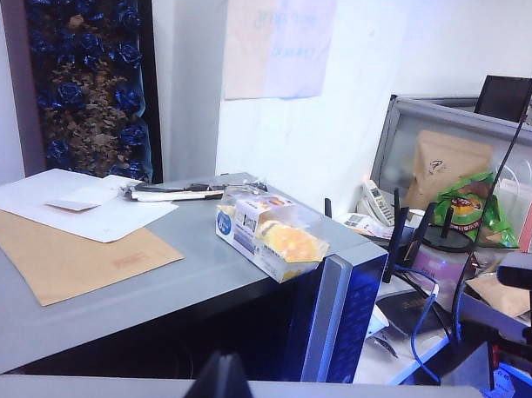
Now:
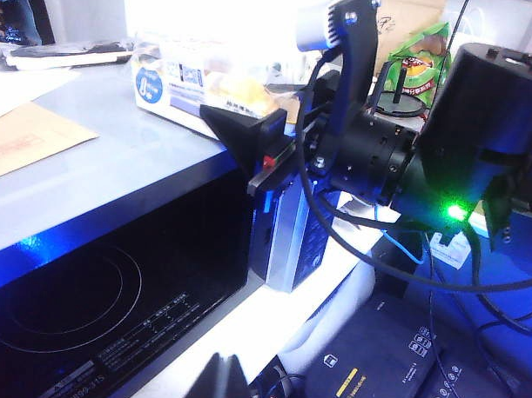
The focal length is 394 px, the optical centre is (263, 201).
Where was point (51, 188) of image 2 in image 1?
[150, 293]
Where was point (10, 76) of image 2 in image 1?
[133, 206]
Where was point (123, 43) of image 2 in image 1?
[210, 185]
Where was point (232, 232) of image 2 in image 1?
[272, 341]
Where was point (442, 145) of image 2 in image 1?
moved
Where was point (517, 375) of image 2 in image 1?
out of view
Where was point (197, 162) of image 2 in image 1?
[250, 283]
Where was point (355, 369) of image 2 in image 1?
out of view
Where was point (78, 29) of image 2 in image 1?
[179, 160]
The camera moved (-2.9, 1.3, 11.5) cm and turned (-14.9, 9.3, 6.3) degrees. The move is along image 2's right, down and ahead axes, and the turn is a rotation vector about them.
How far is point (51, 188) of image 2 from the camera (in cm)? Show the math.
In image 1: (150, 293)
Lens distortion: small
Without the rotation = (150, 293) rotated by (14.9, -9.3, -6.3) degrees = (87, 207)
Shift in x = 87 - 51 = 36 px
Pixels from centre = 87 - 263 = -176 px
Depth = (focal length * move right - pixels from centre * move ahead) / shift = (394 * (-2.9) - (-176) * 11.5) / 36 = (-1142.6 - (-2024)) / 36 = 881.4 / 36 = 24.5 cm
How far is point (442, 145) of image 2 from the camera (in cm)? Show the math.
In image 1: it moved, so can't triangulate
Estimated depth ~ 21.8 cm
